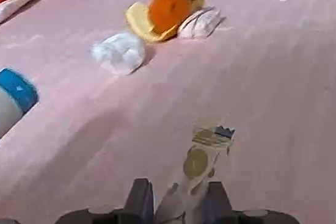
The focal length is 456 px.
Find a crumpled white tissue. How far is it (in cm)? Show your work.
Pixel: (121, 53)
Edges: (100, 64), (145, 43)
Apparent size = √((145 − 100)² + (64 − 43)²) = 50 px
Real size ≈ 4.1 cm
Depth = focal length × real size / apparent size = 456 × 4.1 / 50 = 37.4 cm
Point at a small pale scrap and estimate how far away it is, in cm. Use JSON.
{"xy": [201, 26], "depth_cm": 40.6}
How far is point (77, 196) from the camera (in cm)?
24.4
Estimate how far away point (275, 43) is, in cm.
36.4
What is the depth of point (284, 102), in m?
0.28
